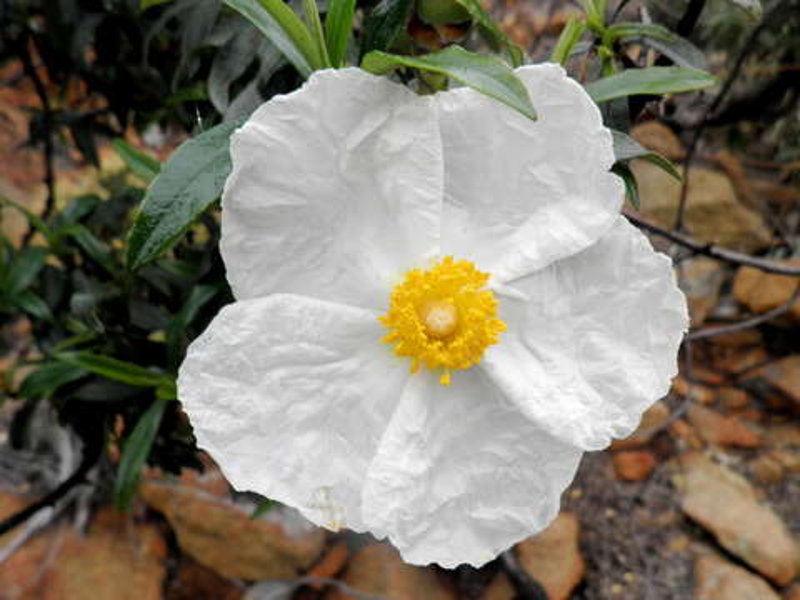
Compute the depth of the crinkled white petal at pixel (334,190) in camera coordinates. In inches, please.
6.6
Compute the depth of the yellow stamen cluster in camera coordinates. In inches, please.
6.9
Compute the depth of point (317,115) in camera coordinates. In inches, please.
6.3
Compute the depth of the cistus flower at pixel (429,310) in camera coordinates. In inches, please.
7.0
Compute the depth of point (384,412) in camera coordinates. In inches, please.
7.0
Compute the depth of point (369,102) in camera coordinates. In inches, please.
6.3
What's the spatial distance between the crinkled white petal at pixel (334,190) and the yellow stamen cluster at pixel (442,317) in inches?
1.1
